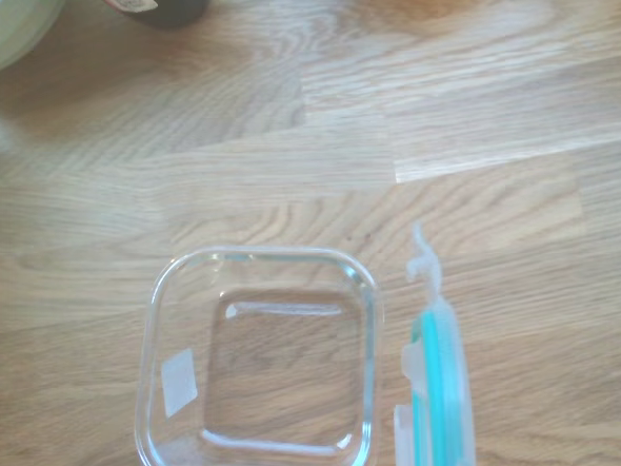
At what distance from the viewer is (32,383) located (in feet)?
1.346

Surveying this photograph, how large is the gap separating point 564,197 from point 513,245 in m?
0.040

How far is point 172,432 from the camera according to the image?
1.188 feet

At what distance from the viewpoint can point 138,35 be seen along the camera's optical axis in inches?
17.76

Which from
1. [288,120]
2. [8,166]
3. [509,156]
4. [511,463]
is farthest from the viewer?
[8,166]

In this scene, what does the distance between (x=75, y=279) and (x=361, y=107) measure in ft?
0.718

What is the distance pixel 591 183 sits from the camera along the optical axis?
0.362 metres

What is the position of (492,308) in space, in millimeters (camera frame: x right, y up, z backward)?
(103, -43, -359)

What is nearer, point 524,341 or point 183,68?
point 524,341

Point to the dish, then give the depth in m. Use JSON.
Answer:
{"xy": [262, 370], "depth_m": 0.379}

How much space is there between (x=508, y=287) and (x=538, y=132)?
0.094m

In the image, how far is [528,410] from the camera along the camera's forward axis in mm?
343

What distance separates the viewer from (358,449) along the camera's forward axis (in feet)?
1.171

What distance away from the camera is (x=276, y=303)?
1.267ft

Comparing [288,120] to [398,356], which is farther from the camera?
[288,120]

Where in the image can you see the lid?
(437, 388)

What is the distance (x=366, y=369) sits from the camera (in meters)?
0.366

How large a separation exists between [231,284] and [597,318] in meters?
0.213

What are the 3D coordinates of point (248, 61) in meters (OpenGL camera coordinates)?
(-0.041, 0.115, -0.427)
